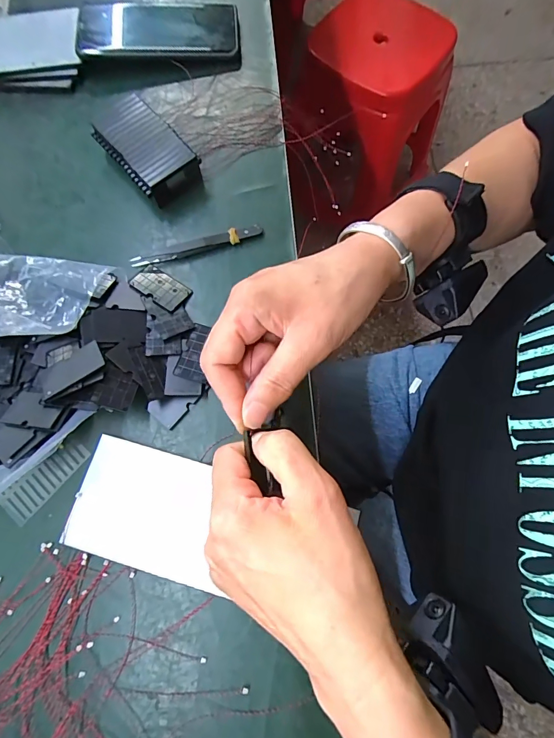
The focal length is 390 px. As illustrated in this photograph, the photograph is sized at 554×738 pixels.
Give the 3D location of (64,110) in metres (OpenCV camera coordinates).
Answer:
(-0.217, -0.264, 0.392)

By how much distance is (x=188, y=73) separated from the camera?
395 mm

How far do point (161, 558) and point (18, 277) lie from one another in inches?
9.93

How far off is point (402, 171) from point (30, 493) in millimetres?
1325

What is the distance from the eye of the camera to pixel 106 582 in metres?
0.28

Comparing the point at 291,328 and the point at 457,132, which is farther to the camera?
the point at 457,132

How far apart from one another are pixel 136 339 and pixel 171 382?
49 mm

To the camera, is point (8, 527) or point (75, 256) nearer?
point (8, 527)

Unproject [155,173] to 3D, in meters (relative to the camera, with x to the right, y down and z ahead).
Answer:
(-0.106, -0.170, 0.335)

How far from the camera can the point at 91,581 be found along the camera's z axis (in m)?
0.28

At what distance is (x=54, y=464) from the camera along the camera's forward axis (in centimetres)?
30.0

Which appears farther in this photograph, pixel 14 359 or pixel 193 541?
pixel 14 359

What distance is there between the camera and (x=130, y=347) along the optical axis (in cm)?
31.0

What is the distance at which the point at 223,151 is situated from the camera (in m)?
0.37

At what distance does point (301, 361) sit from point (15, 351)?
0.26 meters

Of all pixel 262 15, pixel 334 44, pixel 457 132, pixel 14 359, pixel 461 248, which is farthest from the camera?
pixel 457 132

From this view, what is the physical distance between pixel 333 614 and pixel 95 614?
19.8cm

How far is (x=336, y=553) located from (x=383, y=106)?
0.91 metres

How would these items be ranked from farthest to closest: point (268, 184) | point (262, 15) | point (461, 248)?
1. point (262, 15)
2. point (268, 184)
3. point (461, 248)

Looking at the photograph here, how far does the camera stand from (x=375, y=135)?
35.02 inches

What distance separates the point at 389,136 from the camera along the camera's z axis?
2.937 ft

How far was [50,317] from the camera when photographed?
11.92 inches

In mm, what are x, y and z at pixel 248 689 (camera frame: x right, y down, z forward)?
(-18, 211, 253)
